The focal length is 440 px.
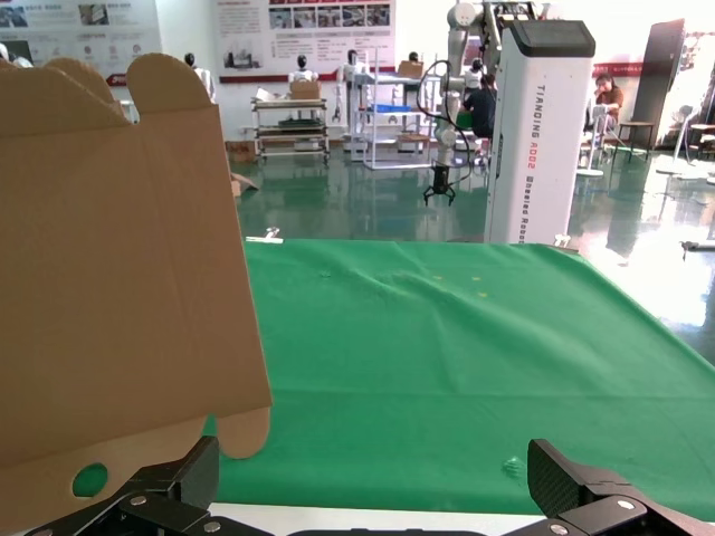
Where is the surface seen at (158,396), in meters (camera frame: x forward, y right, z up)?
(0.329, -0.152, -0.096)

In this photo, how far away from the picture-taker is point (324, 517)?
0.952 feet

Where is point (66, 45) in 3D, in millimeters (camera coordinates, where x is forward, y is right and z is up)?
(4543, -3081, 2368)

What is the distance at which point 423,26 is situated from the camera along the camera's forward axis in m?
4.731

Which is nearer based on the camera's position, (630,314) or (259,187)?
(630,314)

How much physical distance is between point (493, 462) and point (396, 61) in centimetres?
519.7

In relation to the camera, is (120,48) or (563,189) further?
(120,48)

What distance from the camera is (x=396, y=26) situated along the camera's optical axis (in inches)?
186.60

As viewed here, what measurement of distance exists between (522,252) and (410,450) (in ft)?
1.621

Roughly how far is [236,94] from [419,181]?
241.2 centimetres

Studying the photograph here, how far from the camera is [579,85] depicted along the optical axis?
1.562 meters

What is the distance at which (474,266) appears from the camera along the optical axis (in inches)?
27.25

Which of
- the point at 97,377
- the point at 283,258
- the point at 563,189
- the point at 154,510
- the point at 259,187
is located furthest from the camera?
the point at 259,187

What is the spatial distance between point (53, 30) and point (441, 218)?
4.537 meters

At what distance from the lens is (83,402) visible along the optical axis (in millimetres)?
313

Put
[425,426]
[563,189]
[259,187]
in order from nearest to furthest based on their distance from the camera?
[425,426] < [563,189] < [259,187]

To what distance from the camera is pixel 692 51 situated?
13.473 feet

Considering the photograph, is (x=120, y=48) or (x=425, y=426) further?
(x=120, y=48)

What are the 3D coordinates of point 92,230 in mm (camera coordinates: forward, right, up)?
(273, -168, 25)

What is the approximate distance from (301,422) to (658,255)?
9.210 ft

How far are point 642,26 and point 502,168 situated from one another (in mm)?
3919

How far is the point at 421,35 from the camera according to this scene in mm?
4759

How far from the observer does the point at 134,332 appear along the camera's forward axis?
305 mm
